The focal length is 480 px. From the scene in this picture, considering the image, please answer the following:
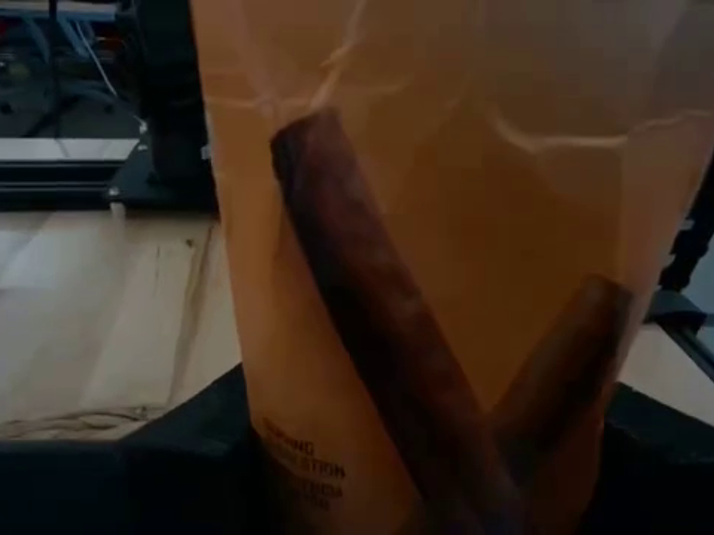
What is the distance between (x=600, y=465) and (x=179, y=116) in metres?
0.43

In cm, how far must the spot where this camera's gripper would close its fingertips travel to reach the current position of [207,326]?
24.5

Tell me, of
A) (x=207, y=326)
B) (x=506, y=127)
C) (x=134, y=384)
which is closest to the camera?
(x=506, y=127)

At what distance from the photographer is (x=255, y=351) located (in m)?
0.07

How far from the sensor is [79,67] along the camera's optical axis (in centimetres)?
319.5

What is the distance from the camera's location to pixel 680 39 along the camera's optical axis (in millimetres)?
51

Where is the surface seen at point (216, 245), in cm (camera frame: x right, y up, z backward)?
(-12.0, 1.8, -41.4)

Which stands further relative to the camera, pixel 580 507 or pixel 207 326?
pixel 207 326

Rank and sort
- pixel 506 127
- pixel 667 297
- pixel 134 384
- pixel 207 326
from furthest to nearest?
pixel 667 297 → pixel 207 326 → pixel 134 384 → pixel 506 127

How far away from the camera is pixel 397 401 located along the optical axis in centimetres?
6.0

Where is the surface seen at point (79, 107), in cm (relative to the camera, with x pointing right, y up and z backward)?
(-191.2, 110.2, -335.1)

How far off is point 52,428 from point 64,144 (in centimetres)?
44.8

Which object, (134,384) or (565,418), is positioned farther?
(134,384)

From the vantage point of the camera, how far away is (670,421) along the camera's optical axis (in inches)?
2.51

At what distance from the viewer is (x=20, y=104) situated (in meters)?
3.29

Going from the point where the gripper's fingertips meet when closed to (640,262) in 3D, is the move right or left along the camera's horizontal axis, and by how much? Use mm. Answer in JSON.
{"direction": "right", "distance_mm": 22}

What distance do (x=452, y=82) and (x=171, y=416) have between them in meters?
0.06

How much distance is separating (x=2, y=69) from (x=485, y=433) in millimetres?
4346

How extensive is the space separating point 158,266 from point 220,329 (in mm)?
98

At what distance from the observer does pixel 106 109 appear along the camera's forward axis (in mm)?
3333

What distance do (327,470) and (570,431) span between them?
3.3 cm

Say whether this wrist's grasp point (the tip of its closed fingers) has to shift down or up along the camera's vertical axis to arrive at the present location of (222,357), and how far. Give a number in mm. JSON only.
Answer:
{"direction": "down", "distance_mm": 36}

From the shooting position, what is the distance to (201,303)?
345mm

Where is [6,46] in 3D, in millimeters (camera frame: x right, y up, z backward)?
(-2237, 1411, -3114)

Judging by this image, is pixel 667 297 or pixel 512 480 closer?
pixel 512 480

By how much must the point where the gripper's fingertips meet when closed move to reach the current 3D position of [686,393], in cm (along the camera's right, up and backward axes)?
(19.4, -5.9, -18.5)

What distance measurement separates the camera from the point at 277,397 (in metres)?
0.07
